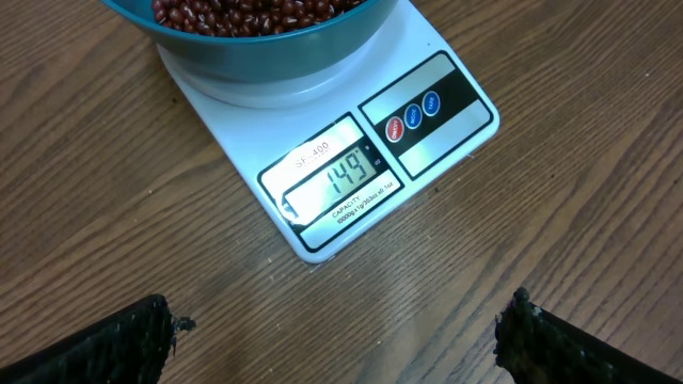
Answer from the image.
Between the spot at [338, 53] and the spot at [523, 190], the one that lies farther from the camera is the spot at [523, 190].
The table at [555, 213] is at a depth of 219 millimetres.
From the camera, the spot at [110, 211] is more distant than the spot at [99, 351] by 144 millimetres.
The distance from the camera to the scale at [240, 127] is 205 millimetres.
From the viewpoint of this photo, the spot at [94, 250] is 208 millimetres away.
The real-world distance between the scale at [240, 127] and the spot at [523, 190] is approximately 181 millimetres.
